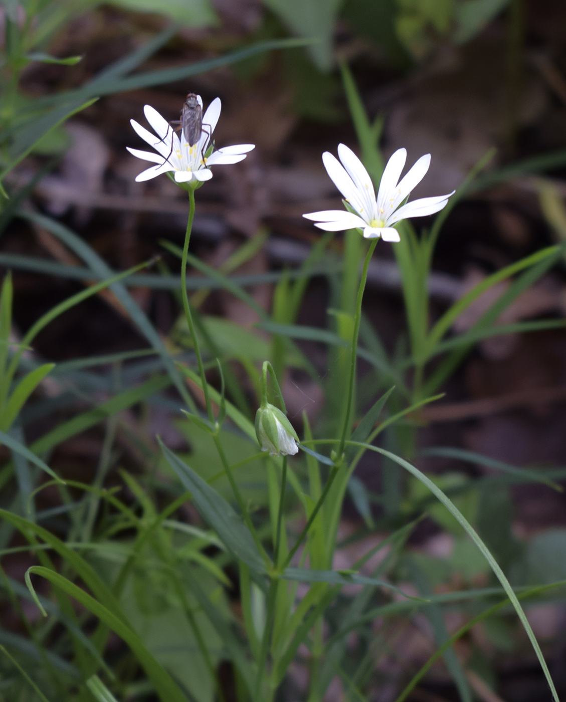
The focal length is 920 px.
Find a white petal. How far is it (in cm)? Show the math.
Position in the image: (359, 179)
Endpoints: (343, 144), (376, 216)
Span in the image = √((376 − 343)² + (216 − 144)²) = 79 px
Real span ≈ 1.0 cm
Depth = focal length × real span / span in the image = 920 × 1.0 / 79 = 11.6 cm
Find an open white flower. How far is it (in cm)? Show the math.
Position in the image: (366, 196)
Endpoints: (303, 215), (453, 191)
Span in the image = √((453 − 303)² + (215 − 191)²) = 152 px
Real span ≈ 2.0 cm
Depth = focal length × real span / span in the image = 920 × 2.0 / 152 = 12.1 cm
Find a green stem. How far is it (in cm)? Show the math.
Position in the image: (350, 404)
Endpoints: (285, 567), (375, 238)
Span in the image = √((375 − 285)² + (567 − 238)²) = 341 px
Real span ≈ 4.3 cm
Depth = focal length × real span / span in the image = 920 × 4.3 / 341 = 11.6 cm
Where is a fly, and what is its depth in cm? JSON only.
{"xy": [189, 123], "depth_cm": 12.2}
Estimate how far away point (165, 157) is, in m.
0.119
